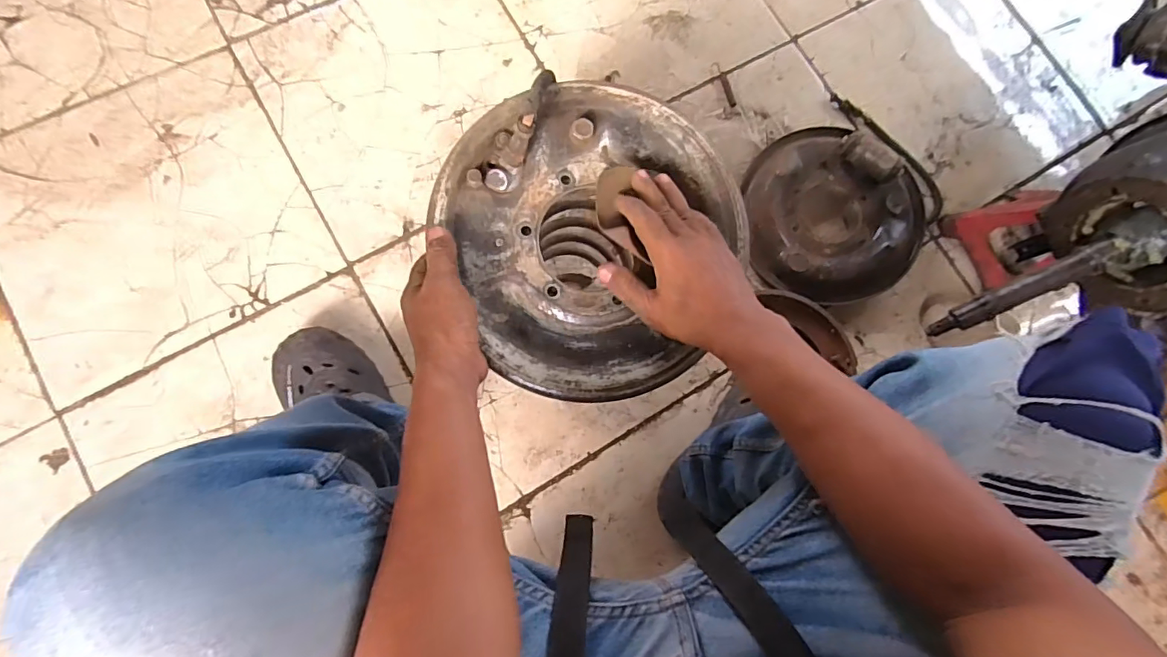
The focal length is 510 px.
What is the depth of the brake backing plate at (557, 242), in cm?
43.5
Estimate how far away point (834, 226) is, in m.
0.731
